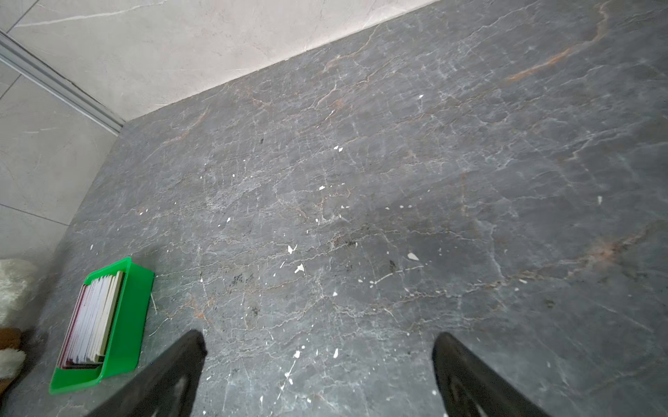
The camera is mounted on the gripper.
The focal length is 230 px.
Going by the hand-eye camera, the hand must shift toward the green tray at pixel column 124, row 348 down.
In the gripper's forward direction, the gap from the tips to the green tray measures 11.4 centimetres.
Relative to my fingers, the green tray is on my left.
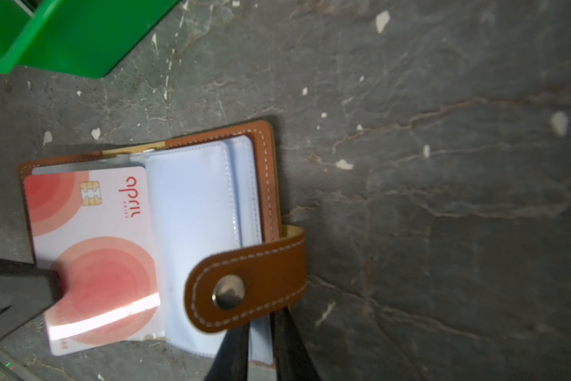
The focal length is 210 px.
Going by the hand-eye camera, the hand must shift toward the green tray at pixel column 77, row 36 up.
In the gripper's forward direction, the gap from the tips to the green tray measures 5.0 centimetres.
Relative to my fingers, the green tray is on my left.
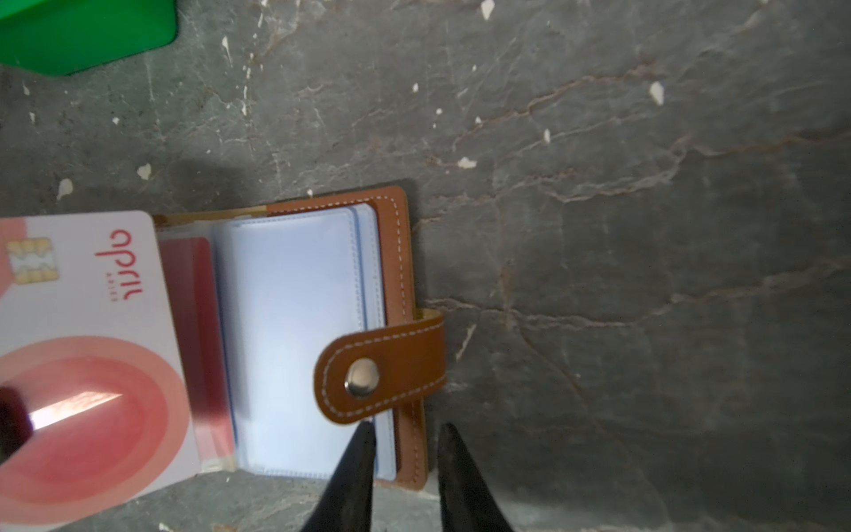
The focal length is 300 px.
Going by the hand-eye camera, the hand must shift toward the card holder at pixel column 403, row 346 up.
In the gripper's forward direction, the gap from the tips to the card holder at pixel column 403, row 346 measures 0.5 centimetres.
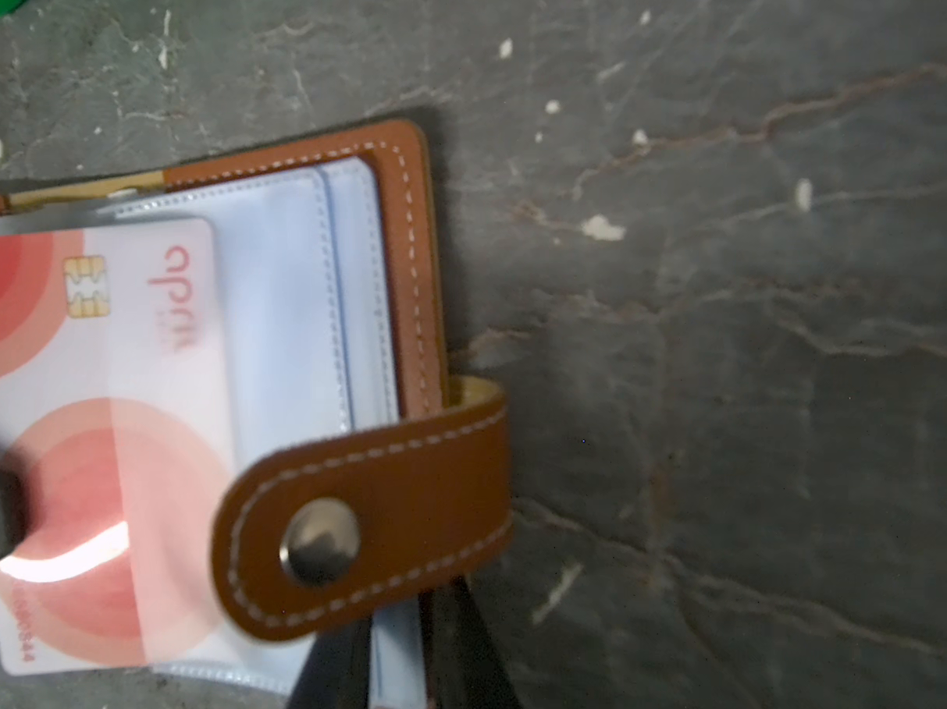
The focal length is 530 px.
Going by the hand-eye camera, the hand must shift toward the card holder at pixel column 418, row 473 up.
